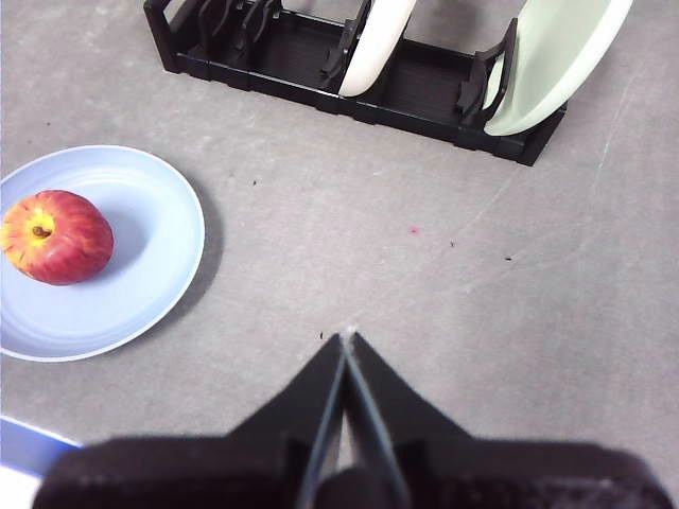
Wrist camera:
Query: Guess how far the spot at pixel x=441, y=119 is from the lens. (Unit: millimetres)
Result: The depth is 515 mm.
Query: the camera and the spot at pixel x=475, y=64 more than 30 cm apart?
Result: yes
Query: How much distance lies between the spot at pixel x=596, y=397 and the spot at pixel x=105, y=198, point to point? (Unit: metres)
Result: 0.465 m or so.
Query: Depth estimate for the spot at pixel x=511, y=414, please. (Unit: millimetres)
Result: Somewhere near 385 mm.
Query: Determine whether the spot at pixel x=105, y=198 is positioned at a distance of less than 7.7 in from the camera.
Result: no
